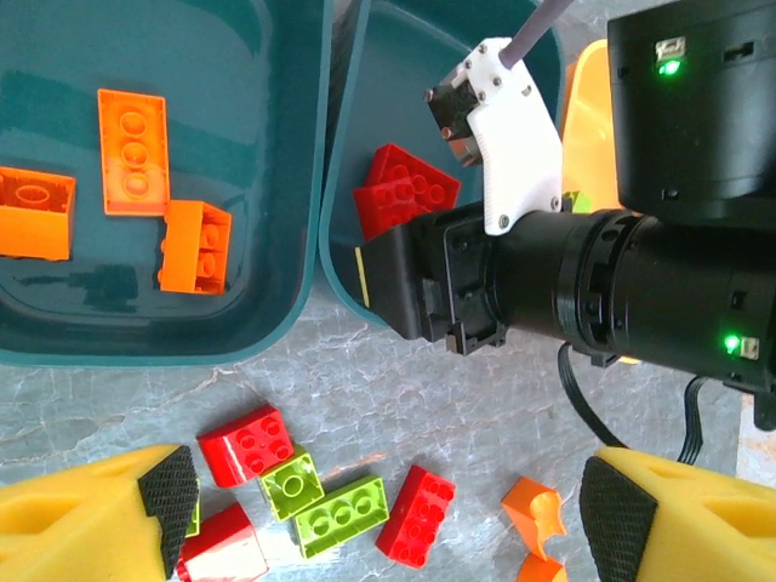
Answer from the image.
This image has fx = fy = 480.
Would packing the red lego at column 249, row 445 away shrink the tally of items left of the gripper in the camera's view?
Answer: yes
Which way should the gripper drift, left or right, to bump into the red lego at column 249, row 445?
Answer: left
